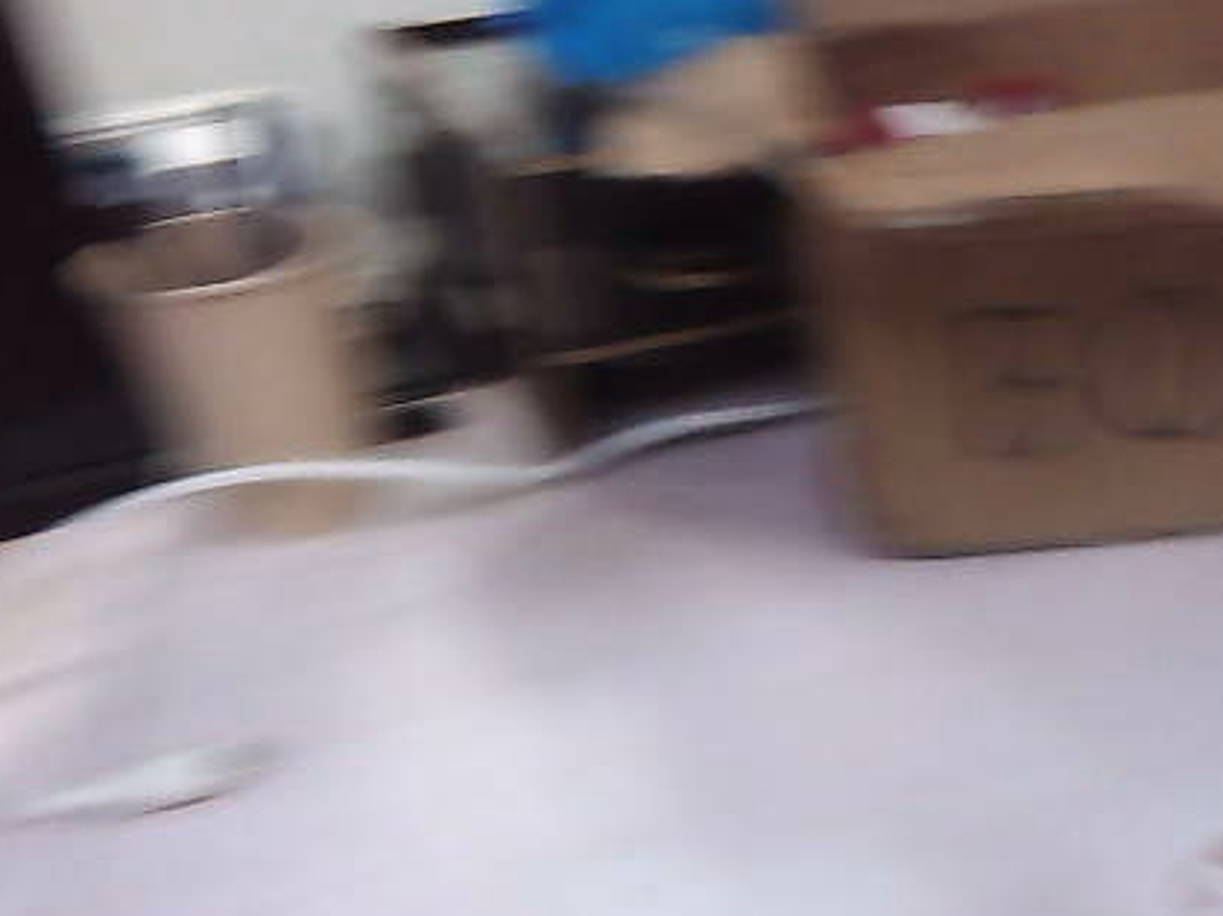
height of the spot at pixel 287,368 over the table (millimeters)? 58
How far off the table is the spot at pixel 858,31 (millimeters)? 135
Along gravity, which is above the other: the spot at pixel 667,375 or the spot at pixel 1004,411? spot at pixel 1004,411
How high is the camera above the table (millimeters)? 225
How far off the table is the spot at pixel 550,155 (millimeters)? 110
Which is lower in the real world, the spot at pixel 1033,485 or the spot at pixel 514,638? spot at pixel 514,638
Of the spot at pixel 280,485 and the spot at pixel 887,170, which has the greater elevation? spot at pixel 887,170
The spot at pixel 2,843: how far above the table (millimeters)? 0
